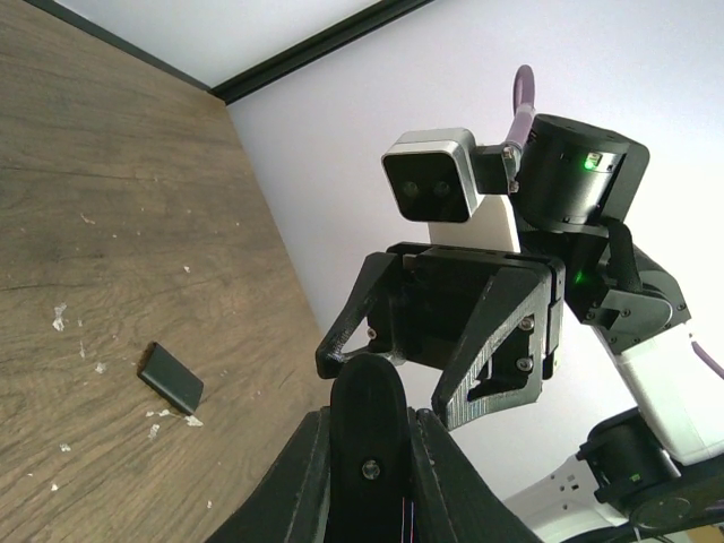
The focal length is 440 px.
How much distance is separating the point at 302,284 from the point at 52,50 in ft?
1.718

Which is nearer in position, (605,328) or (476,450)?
(605,328)

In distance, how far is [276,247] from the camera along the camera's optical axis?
0.752 m

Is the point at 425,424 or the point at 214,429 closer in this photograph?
the point at 425,424

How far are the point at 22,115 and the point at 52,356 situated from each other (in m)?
0.198

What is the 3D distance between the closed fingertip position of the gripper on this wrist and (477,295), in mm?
120

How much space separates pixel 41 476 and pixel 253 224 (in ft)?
1.570

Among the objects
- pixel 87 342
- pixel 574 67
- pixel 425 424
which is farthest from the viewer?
pixel 574 67

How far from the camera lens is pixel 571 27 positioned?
28.53 inches

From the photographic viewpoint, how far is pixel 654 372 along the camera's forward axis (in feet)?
1.028

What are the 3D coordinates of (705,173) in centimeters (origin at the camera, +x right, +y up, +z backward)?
(55.4, 16.6, -71.7)

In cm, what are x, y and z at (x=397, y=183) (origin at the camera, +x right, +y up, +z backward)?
(1.5, 4.5, -21.9)

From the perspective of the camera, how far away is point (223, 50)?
70.0 cm

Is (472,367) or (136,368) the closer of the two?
(472,367)

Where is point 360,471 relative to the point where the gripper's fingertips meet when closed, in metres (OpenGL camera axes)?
(-0.002, 0.005, 0.029)

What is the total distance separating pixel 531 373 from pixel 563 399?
0.667 meters

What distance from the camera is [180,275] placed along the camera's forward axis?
463 millimetres

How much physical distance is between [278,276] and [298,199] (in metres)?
0.187

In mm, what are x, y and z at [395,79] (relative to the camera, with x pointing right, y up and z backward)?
(51, 346, -781)

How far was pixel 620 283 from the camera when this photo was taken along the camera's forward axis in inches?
10.57

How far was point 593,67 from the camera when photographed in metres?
0.727

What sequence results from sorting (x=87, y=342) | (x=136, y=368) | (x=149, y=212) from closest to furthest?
(x=87, y=342) < (x=136, y=368) < (x=149, y=212)

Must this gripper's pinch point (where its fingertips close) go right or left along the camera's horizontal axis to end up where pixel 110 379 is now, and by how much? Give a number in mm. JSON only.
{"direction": "left", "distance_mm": 194}

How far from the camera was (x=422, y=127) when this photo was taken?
2.564 ft

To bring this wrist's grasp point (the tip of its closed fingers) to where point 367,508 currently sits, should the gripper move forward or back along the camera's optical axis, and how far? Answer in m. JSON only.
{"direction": "back", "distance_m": 0.024}

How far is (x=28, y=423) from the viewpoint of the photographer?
0.864 ft

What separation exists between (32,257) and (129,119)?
0.786ft
